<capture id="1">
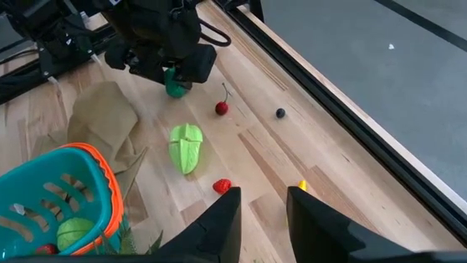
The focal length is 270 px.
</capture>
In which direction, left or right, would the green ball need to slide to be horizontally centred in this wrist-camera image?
Right
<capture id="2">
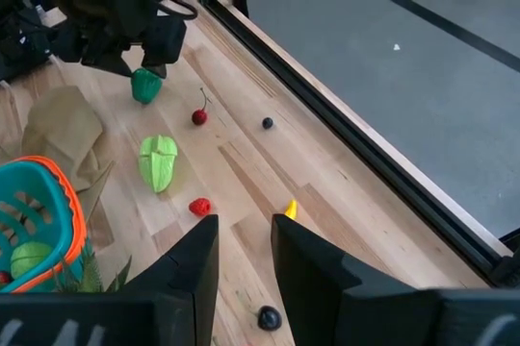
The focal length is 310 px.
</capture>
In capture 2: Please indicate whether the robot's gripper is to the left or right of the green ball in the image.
Right
